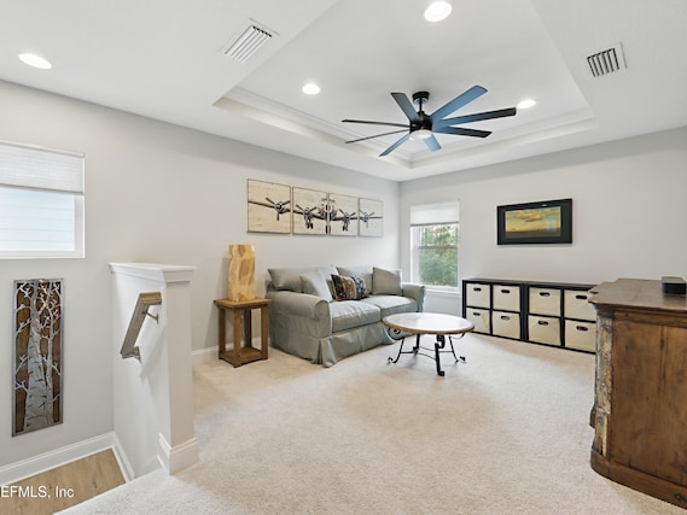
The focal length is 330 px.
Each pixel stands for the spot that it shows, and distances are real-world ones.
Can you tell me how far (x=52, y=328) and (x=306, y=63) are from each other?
2983 millimetres

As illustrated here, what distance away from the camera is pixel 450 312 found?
18.1 feet

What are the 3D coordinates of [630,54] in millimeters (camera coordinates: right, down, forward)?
(1915, -1358, 2293)

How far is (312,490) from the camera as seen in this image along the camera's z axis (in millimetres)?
1643

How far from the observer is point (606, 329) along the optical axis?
1.81 m

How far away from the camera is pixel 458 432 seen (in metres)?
2.19

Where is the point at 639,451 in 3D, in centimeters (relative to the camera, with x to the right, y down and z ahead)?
(145, 96, 169)

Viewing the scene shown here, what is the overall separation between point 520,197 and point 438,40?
3.08m

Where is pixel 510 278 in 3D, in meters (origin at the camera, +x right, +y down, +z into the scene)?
(2.40, 0.30, 4.88)

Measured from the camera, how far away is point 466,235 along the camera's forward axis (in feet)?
17.5

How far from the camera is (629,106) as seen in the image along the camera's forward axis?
10.3 feet

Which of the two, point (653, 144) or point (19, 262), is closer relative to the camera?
point (19, 262)

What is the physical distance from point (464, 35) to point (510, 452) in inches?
108

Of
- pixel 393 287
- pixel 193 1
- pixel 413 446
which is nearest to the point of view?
pixel 193 1

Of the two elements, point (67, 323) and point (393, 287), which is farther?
point (393, 287)

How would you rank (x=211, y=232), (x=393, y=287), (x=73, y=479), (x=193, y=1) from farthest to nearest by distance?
(x=393, y=287), (x=211, y=232), (x=73, y=479), (x=193, y=1)

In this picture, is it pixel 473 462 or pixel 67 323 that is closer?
pixel 473 462

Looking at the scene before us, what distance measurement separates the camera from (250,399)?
102 inches

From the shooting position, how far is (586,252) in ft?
14.1

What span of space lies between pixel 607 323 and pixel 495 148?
325 centimetres

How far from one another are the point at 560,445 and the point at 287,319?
2629mm

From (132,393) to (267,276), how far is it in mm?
2003

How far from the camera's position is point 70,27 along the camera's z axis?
6.11ft
